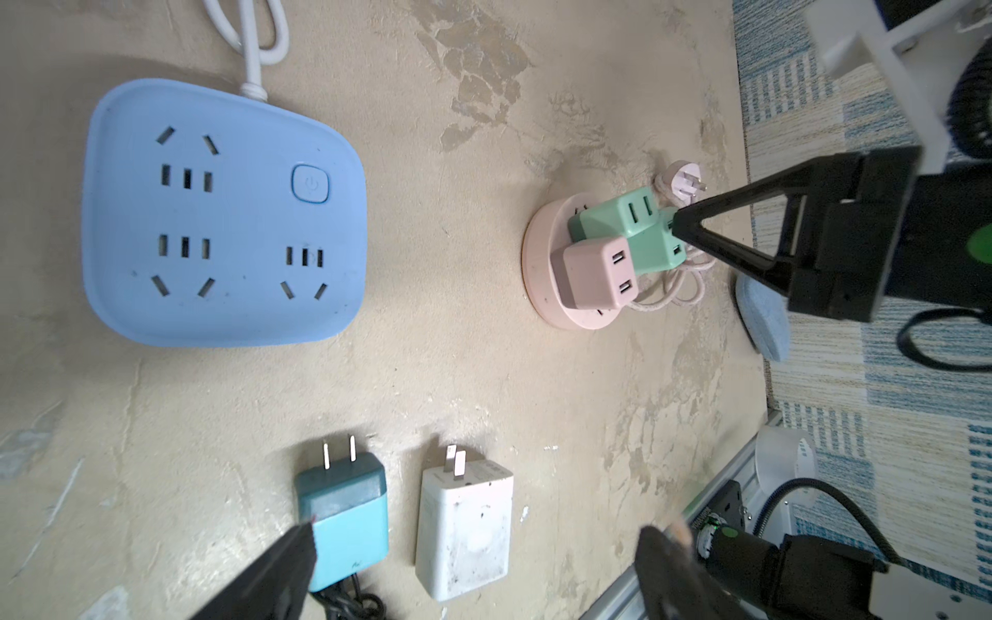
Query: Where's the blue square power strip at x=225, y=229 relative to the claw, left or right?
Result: For the blue square power strip at x=225, y=229, it's left.
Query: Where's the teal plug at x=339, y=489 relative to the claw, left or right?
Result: For the teal plug at x=339, y=489, it's left.
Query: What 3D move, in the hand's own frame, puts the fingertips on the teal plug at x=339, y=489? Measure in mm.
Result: In the end effector's frame, the offset from the fingertips to the teal plug at x=339, y=489 is 67 mm to the left, 62 mm down and 48 mm forward.
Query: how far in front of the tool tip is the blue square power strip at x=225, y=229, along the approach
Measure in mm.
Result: 67 mm in the pointing direction.
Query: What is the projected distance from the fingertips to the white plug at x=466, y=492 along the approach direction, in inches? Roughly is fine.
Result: Approximately 3 in.
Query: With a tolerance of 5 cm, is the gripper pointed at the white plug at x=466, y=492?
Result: nope
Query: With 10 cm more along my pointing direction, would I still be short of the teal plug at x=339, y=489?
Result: nope
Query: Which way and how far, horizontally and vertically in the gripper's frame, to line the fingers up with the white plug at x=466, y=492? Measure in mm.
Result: The in-plane displacement from the gripper axis to the white plug at x=466, y=492 amounts to 7 mm to the left and 94 mm down.
